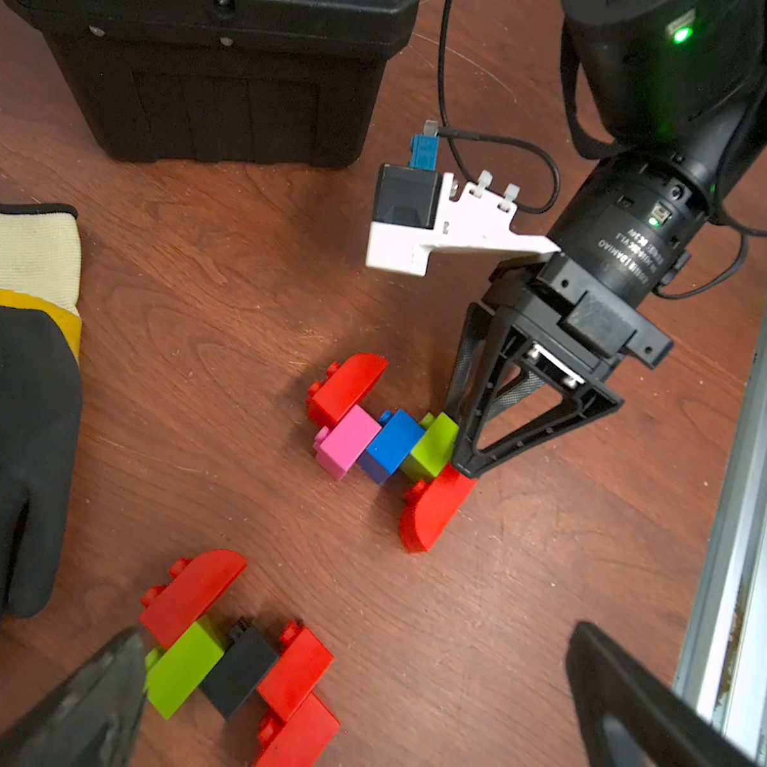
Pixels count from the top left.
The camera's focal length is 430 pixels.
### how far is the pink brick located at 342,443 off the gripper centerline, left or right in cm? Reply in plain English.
Roughly 1.0 cm to the left.

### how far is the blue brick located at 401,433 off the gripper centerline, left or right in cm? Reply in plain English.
Roughly 2.3 cm to the right.

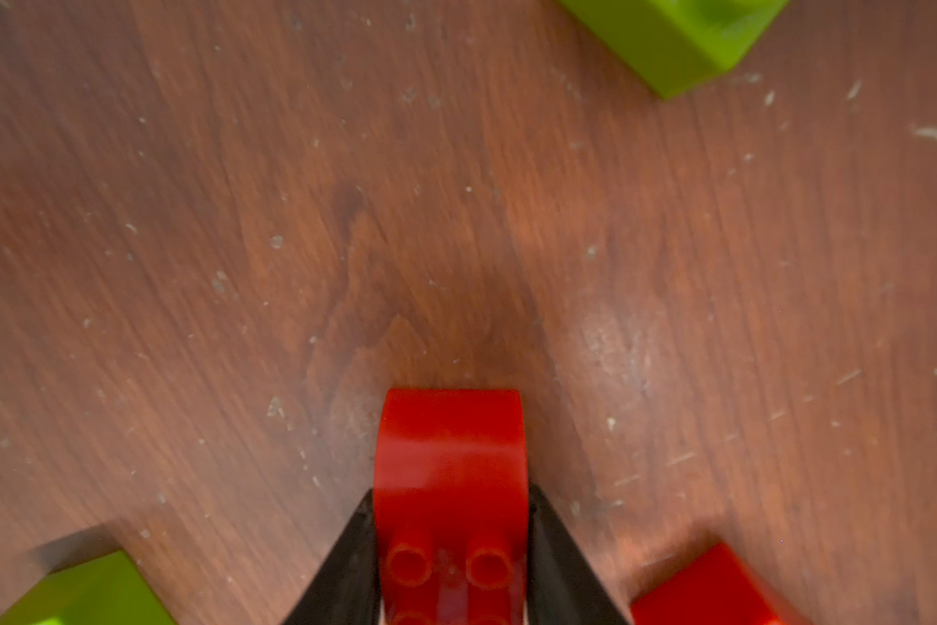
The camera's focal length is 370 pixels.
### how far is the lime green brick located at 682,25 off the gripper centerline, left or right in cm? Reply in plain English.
Roughly 3.3 cm to the right.

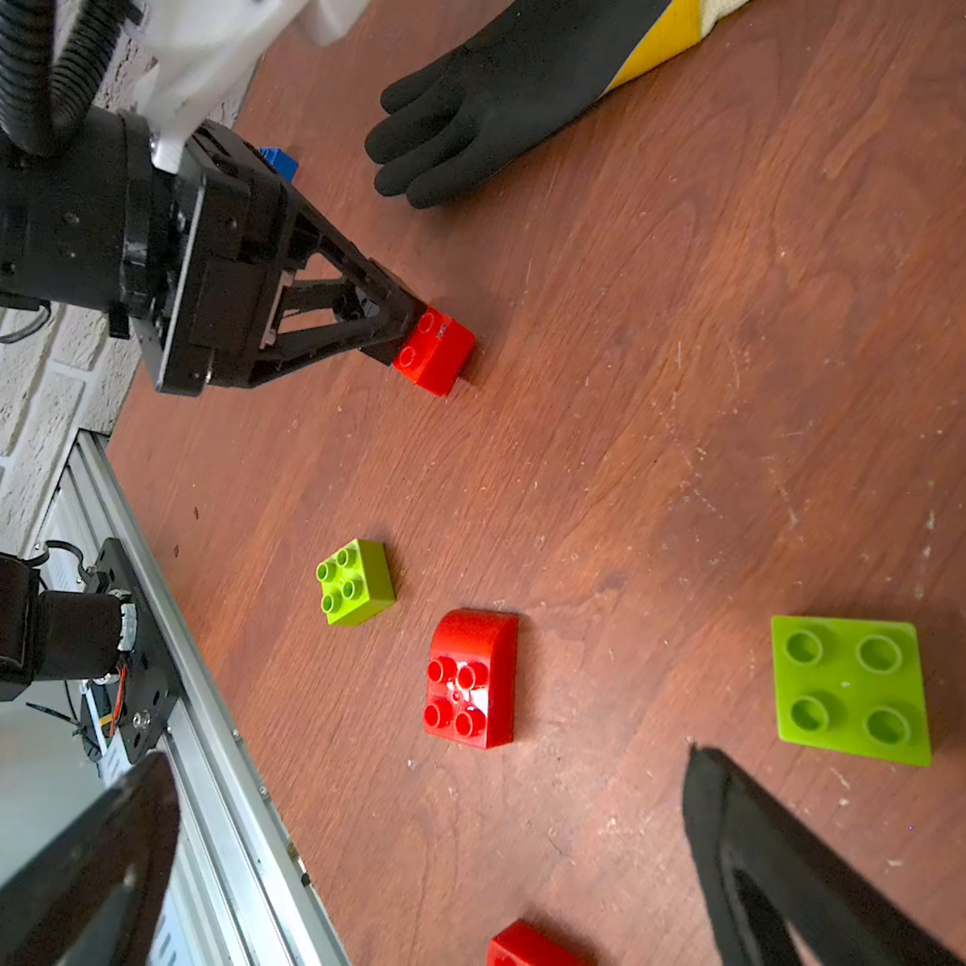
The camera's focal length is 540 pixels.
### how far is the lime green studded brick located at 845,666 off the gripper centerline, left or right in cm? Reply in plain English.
Roughly 10.6 cm to the right.

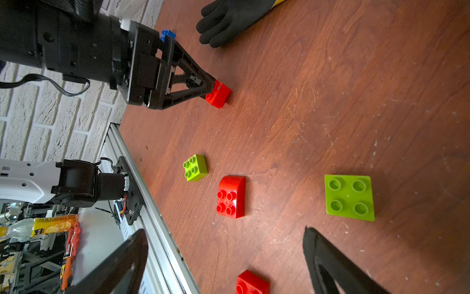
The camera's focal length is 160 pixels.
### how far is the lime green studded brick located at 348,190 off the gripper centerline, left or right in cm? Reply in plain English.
Roughly 9.8 cm to the right.

